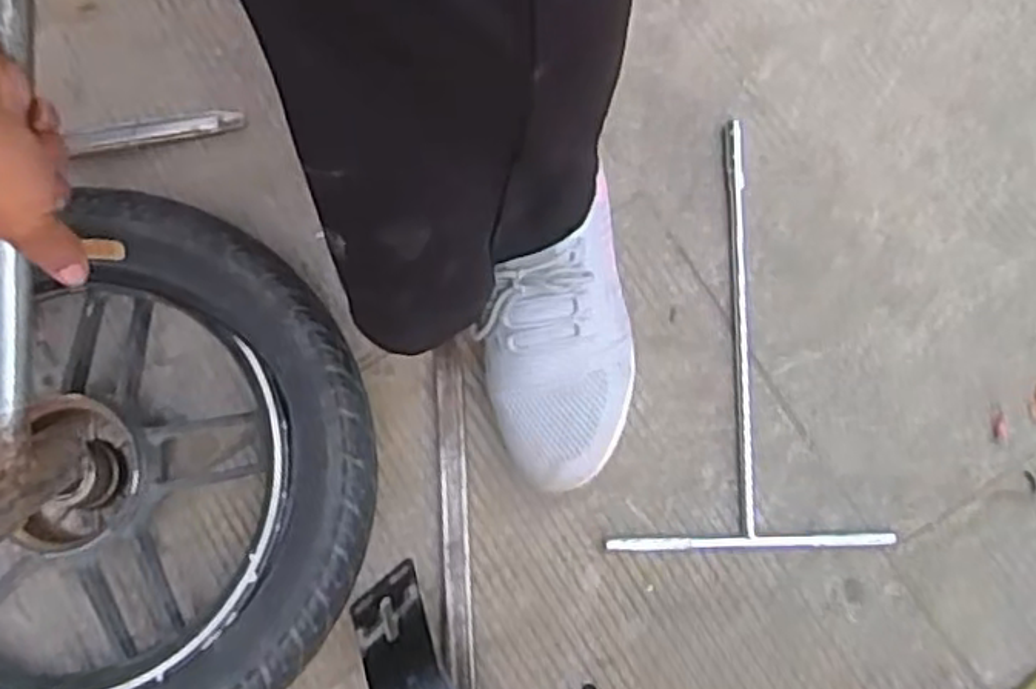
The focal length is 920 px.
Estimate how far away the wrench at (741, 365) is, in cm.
62.5
